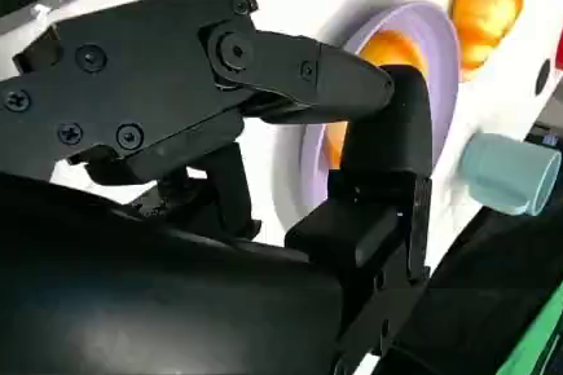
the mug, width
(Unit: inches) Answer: 4.4 inches
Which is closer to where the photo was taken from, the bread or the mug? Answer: the bread
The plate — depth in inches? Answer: 15.1 inches
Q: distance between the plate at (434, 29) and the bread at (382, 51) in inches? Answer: 3.3 inches
